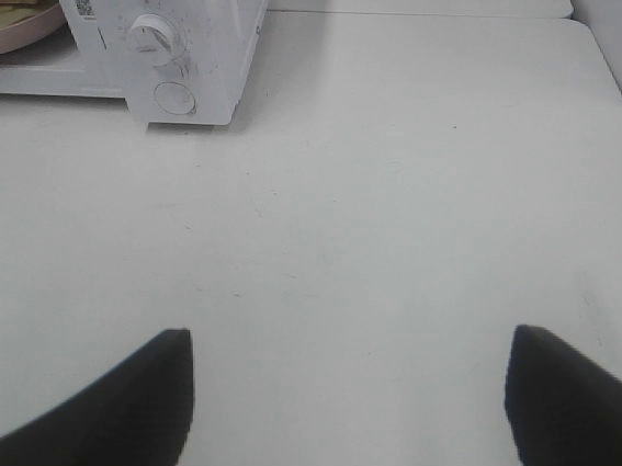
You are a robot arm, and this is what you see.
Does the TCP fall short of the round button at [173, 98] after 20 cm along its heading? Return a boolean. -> true
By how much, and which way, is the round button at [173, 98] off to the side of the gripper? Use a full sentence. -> The lateral shift required before the jaws line up with the round button at [173, 98] is 6.0 in left.
